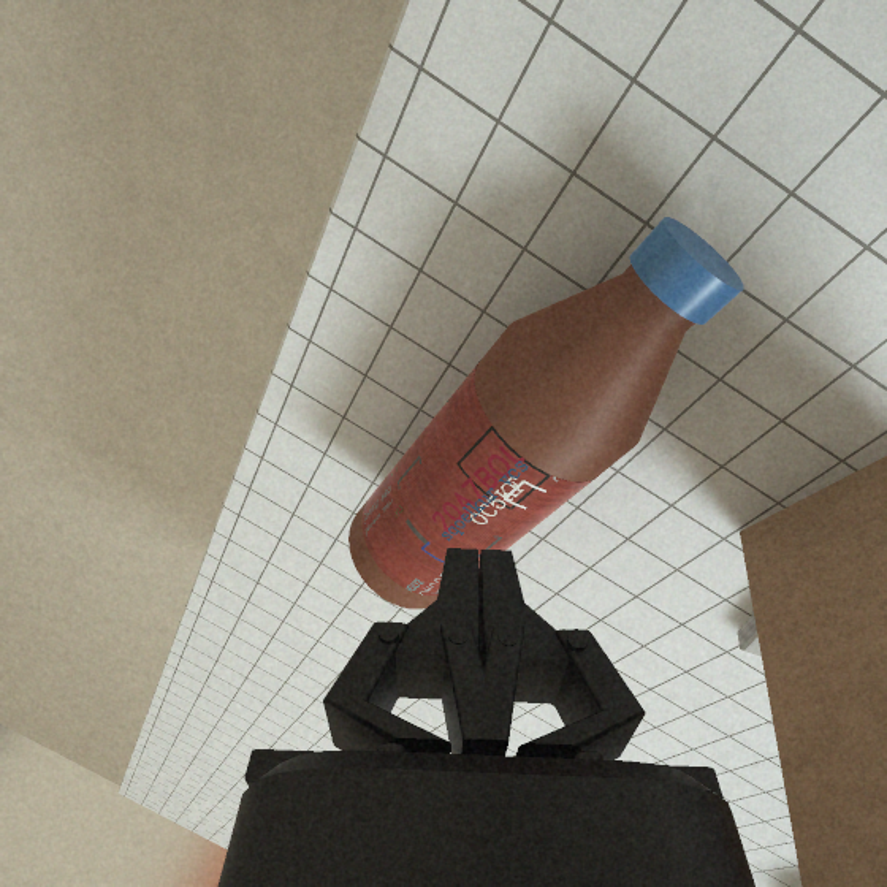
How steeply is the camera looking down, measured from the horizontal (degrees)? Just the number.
50
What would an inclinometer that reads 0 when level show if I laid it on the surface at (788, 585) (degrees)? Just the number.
90
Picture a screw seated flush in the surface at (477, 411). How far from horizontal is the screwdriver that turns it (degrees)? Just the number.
41
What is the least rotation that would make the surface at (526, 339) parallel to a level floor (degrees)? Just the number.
69
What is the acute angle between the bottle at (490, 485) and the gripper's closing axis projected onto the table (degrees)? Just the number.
60
